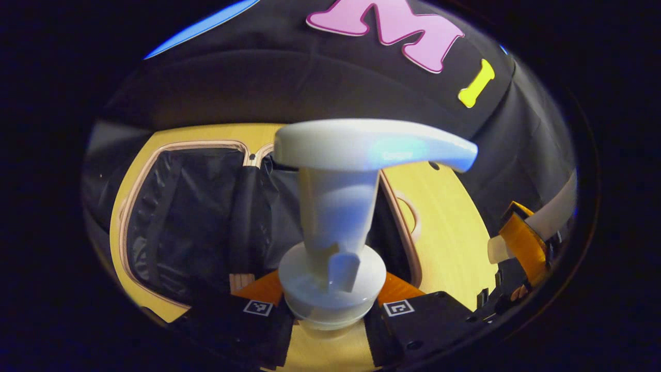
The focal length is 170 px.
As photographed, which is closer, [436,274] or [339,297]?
[339,297]

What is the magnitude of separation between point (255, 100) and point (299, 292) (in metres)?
0.406

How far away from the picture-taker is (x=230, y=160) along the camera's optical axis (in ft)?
0.839

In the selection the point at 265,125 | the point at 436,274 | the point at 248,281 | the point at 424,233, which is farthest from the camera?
the point at 265,125

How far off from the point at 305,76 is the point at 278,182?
258 millimetres

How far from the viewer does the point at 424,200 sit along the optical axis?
16.77 inches

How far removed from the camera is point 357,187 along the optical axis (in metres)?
0.049

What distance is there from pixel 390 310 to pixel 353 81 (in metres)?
0.426

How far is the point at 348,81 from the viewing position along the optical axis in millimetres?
303

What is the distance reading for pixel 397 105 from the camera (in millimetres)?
398

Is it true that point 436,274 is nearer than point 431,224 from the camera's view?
Yes

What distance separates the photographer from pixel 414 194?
0.429m

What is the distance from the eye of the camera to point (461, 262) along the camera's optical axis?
30.0 centimetres

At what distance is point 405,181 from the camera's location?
1.478ft

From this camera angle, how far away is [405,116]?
449 mm

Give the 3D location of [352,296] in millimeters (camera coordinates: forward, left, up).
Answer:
(64, -9, -58)

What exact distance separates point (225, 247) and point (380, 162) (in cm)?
21.6

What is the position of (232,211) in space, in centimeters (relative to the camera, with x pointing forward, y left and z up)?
(19.2, 13.6, -3.3)

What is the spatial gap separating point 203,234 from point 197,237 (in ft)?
0.038

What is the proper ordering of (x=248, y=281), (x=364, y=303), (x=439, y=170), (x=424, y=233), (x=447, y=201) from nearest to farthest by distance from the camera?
(x=364, y=303)
(x=248, y=281)
(x=424, y=233)
(x=447, y=201)
(x=439, y=170)

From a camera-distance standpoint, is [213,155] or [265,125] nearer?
[213,155]

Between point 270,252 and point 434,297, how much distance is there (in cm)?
21.3

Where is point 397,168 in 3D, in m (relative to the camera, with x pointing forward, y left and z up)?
(0.479, -0.194, 0.072)
